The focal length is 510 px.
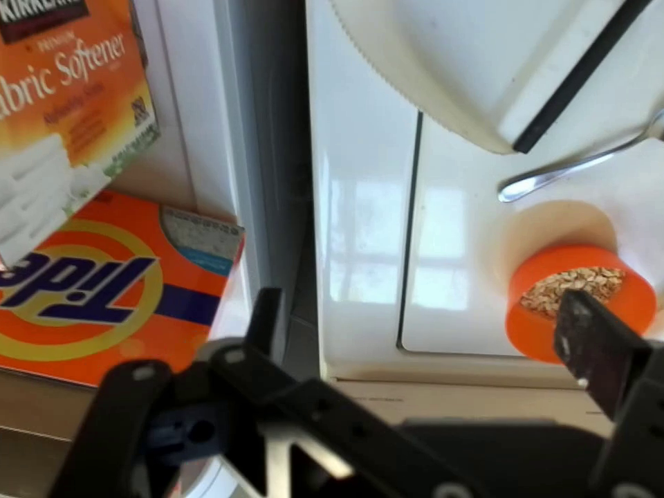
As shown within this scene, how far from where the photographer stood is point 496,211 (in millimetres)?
425

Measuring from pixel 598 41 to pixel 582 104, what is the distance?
4.4 centimetres

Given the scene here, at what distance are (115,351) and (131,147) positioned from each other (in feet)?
0.465

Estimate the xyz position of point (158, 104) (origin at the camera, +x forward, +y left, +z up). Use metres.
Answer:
(0.391, 0.135, 0.112)

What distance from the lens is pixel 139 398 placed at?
9.7cm

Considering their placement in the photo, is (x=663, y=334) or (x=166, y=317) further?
(x=663, y=334)

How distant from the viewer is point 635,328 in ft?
1.453

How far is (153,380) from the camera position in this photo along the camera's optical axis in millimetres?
103

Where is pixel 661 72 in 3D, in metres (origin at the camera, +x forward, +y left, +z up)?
(0.347, -0.222, 0.119)

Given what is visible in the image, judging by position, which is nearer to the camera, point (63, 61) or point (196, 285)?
point (63, 61)

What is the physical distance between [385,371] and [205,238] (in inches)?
9.94

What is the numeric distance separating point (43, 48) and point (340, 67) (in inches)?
7.38

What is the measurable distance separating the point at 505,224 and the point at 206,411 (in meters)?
0.369

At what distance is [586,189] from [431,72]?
15.9 cm

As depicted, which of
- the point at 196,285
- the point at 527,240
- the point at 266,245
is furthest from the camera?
the point at 266,245

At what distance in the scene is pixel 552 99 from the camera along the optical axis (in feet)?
1.173

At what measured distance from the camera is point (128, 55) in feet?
1.146

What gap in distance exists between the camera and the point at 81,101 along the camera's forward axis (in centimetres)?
30.3

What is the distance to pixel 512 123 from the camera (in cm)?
37.0

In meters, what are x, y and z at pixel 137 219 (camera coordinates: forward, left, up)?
(0.426, 0.165, 0.025)

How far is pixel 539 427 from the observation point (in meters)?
0.096

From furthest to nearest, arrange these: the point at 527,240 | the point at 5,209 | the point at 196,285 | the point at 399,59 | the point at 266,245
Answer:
the point at 266,245
the point at 527,240
the point at 196,285
the point at 399,59
the point at 5,209

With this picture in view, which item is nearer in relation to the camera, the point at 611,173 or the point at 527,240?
the point at 611,173
